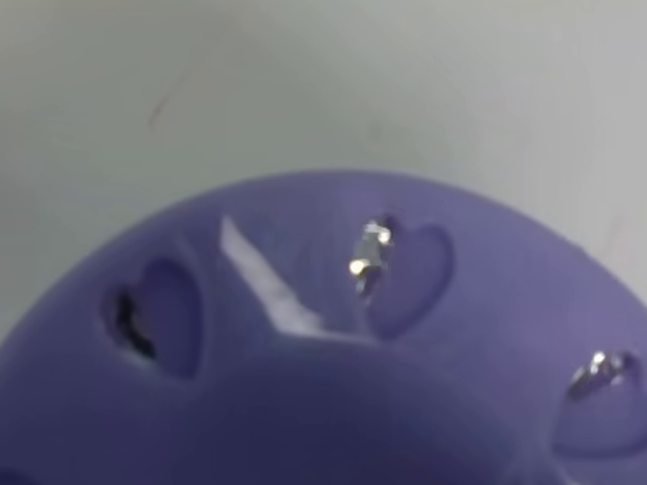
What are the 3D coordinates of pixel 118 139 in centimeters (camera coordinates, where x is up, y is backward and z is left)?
(2.6, -24.7, 5.1)

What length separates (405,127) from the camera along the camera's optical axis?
0.250 m

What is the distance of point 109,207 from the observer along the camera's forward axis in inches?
9.62

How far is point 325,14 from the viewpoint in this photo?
253 millimetres

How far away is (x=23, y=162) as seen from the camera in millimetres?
245

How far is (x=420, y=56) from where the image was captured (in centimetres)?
25.2

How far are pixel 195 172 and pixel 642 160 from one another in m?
0.110

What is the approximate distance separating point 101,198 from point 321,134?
5.7cm

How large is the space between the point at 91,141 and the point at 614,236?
0.430ft

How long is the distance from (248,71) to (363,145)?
0.113 ft

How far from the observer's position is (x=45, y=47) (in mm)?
250

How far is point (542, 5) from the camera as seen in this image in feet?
0.837

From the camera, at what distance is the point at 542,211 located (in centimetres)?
24.8

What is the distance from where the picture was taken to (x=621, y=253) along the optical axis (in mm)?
247

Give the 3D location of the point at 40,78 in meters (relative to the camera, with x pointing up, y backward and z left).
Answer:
(0.041, -0.249, 0.070)

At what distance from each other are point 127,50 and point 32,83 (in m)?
0.025

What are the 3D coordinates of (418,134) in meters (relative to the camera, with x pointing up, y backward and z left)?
(0.027, -0.250, -0.024)
